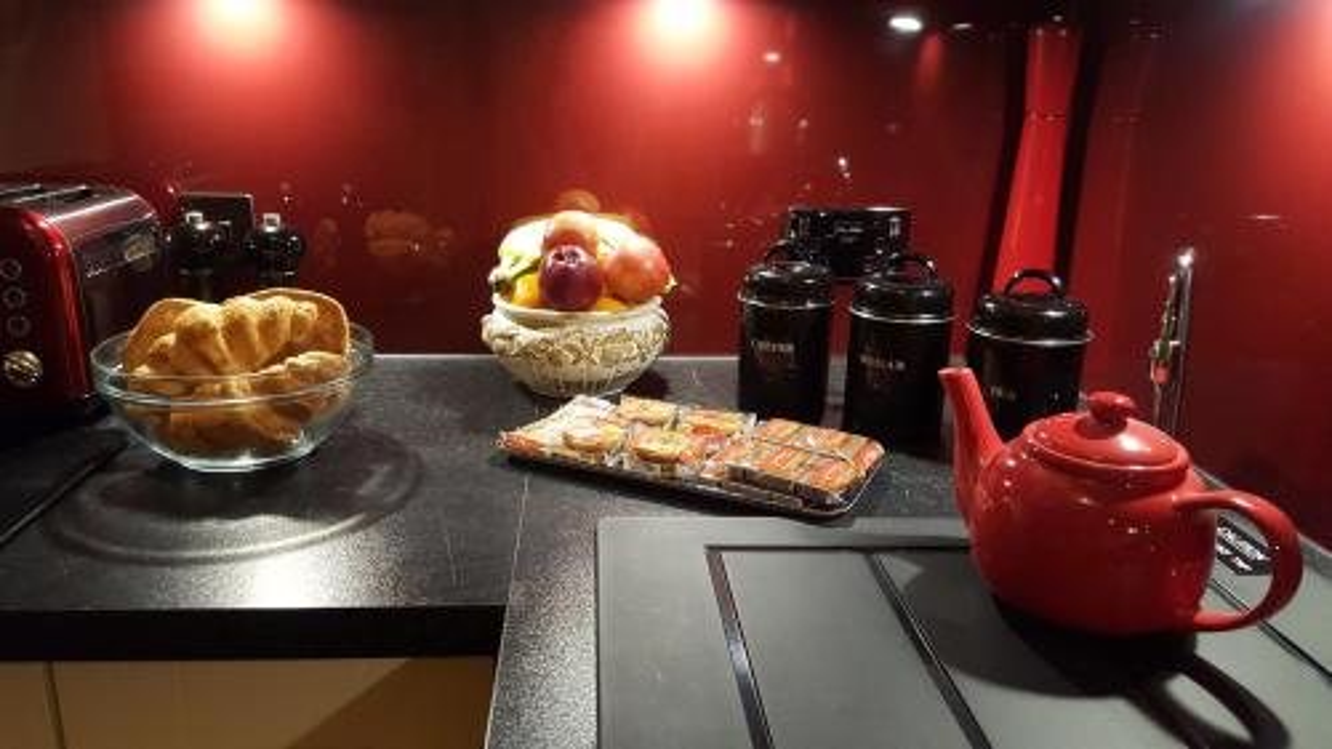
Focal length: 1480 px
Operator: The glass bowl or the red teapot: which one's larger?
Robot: red teapot
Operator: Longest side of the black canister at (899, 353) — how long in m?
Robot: 0.18
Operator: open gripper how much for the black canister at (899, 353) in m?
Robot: 0.09
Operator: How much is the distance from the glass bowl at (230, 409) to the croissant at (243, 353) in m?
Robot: 0.06
